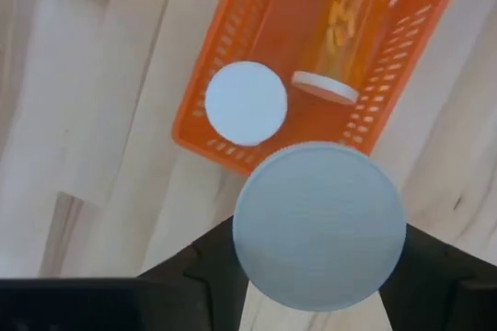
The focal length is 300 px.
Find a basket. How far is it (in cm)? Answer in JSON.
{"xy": [260, 31], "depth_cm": 21.8}
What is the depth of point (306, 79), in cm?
18.3
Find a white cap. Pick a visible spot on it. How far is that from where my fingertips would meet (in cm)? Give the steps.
Where the fingertips would meet: pixel (310, 218), depth: about 10.9 cm
White cap: pixel (246, 102), depth: about 16.2 cm
Forward = object depth - fingertip depth = 16.2 - 10.9 = 5.3 cm
Right of the fingertips: about -2.9 cm
Down from the fingertips: about -5.4 cm
Total distance = sqrt(forward^2 + right^2 + down^2) = sqrt(5.3^2 + (-2.9)^2 + (-5.4)^2) = 8.1 cm
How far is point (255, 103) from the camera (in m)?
0.162
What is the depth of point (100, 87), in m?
0.235
